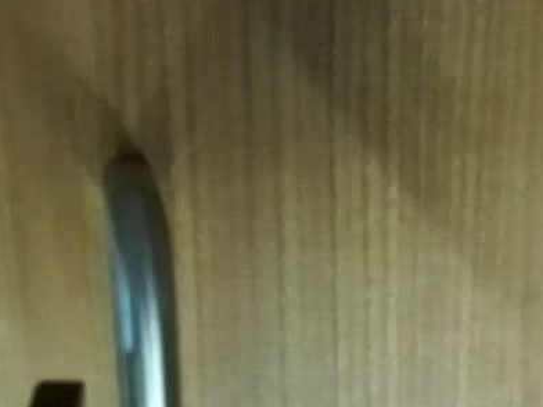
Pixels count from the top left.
Q: Could you estimate how far the spot at pixel (481, 373) is from the camera? Report lengths in inches. Tell me briefly.
A: It's 7.7 inches away.
Q: How far is the spot at pixel (32, 172) from where the picture was taken? Report lengths in inches. Tell me briefly.
A: Maybe 6.8 inches.
Q: which of the spot at pixel (417, 368) and the spot at pixel (133, 182) does the camera see from farther away
Tell me briefly.
A: The more distant is the spot at pixel (417, 368).
Q: Estimate the real-world distance between the spot at pixel (370, 60) and the spot at pixel (481, 373). Report lengths in inches. Tell me briefly.
A: approx 2.5 inches
